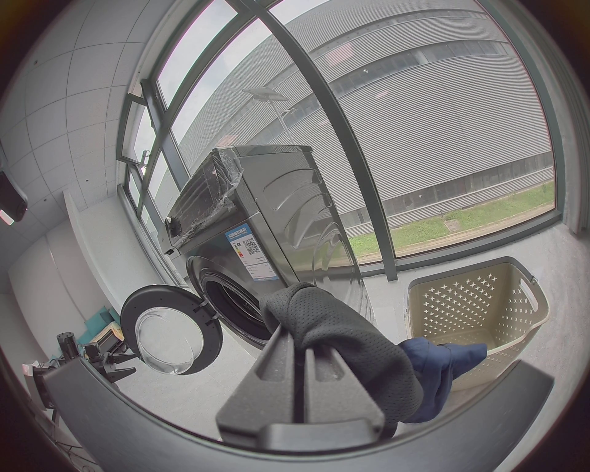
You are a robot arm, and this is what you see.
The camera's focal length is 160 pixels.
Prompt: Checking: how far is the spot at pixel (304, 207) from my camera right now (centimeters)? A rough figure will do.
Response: 38

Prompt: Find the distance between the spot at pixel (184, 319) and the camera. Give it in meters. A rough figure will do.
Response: 0.51

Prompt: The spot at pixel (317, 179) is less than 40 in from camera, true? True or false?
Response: True.

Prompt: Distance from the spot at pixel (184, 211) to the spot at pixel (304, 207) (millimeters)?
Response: 274

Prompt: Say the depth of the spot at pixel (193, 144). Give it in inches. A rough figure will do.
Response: 49

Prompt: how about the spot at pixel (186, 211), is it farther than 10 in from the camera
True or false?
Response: True.

